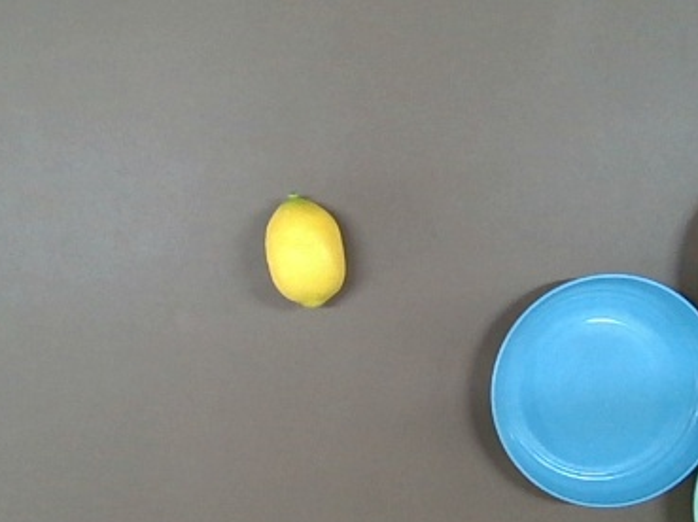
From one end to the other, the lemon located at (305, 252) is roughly 3 inches.
